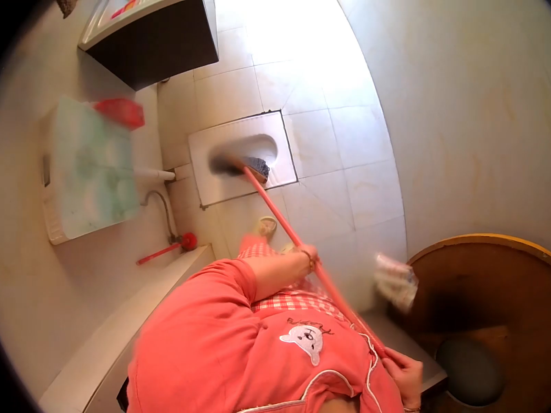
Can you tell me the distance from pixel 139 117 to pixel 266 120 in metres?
0.757

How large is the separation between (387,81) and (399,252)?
1237mm

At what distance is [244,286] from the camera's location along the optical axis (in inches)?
12.84

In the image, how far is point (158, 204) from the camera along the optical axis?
103.6cm

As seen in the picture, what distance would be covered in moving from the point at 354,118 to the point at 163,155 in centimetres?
128.6

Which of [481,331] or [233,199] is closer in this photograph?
[481,331]

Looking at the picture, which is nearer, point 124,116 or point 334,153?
point 124,116

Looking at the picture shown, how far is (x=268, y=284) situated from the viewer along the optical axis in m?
0.389

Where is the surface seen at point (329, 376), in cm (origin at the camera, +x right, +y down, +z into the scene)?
(4.2, 14.8, 13.5)

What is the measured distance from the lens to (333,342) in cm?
20.2

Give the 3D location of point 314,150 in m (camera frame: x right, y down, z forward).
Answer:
(0.236, -0.344, 1.258)

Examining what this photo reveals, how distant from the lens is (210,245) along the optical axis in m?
1.293

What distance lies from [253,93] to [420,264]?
1.441 metres

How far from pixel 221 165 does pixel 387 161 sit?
1.108 meters

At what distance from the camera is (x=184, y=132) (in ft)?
4.086

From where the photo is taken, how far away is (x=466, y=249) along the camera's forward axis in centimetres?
65.6

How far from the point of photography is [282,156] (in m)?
1.270

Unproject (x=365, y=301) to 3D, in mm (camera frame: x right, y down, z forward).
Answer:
(679, 737, 1407)

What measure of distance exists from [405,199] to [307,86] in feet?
3.350

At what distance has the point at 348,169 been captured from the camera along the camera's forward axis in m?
1.282
